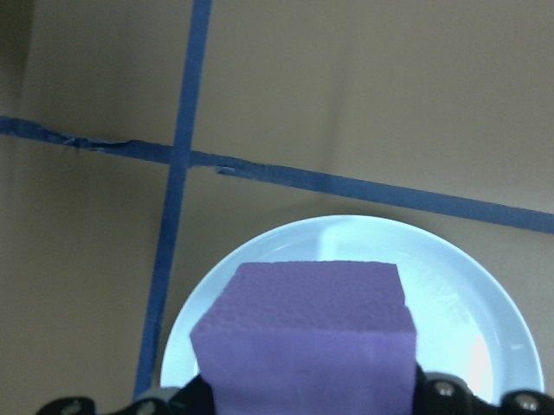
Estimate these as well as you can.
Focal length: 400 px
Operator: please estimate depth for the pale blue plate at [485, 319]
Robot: I'd say 20.9 cm.
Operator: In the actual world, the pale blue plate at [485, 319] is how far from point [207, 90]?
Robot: My estimate is 19.2 cm.
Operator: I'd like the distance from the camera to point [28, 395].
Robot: The camera is 24.4 cm from point [28, 395].
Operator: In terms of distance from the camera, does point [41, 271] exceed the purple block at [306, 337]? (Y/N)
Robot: Y
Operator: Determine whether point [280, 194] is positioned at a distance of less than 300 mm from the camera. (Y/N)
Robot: Y
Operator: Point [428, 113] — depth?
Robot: Roughly 20.9 cm from the viewpoint.
